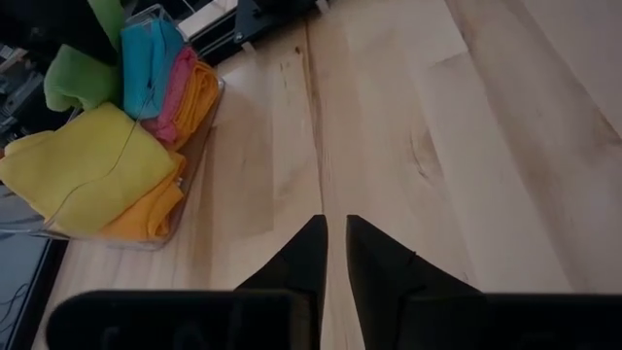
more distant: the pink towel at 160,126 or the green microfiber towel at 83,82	the pink towel
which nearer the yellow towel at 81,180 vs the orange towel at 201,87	the yellow towel
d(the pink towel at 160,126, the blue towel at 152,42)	83 millimeters
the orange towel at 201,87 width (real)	33 millimeters
